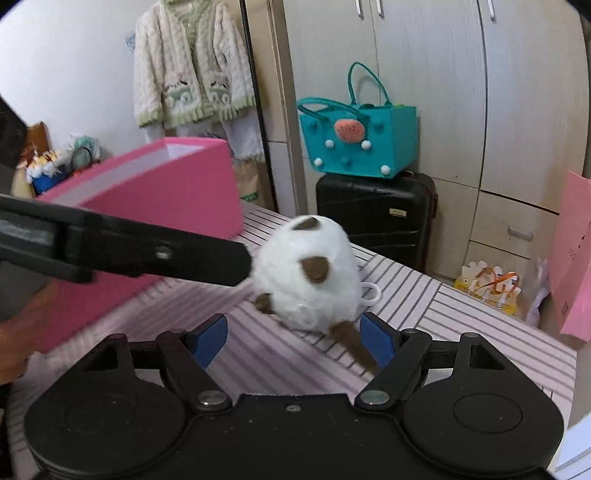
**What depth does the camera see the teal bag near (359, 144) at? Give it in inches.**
Approximately 27.9 inches.

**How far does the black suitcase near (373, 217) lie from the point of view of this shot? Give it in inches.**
Approximately 29.9 inches.

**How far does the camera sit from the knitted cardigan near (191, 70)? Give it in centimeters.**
90.1 centimeters.

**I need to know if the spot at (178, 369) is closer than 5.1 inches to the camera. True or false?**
True.

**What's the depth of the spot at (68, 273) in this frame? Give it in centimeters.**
The spot at (68, 273) sits about 6.1 centimeters away.

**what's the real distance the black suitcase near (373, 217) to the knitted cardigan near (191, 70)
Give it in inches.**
It comes to 37.2 inches.

